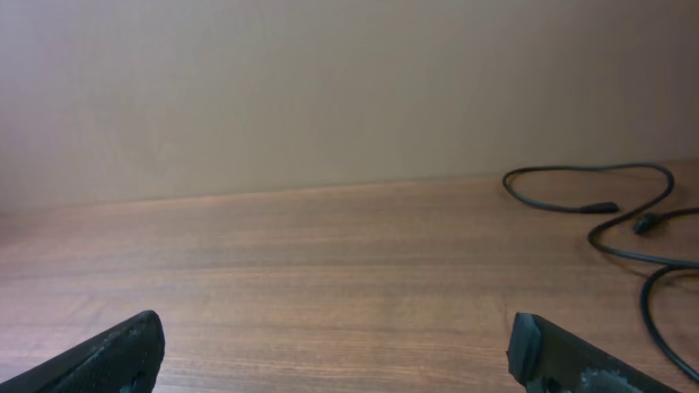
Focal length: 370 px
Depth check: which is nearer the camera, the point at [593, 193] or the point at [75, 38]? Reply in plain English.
The point at [593, 193] is nearer.
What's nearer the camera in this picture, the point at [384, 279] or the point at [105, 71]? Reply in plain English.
the point at [384, 279]
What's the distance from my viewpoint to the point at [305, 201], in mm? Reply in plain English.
About 612mm from the camera.
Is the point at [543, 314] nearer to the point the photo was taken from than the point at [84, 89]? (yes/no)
yes
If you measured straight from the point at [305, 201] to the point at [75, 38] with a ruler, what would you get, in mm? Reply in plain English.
The distance is about 473mm.
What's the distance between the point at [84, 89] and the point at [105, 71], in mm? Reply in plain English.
~62mm
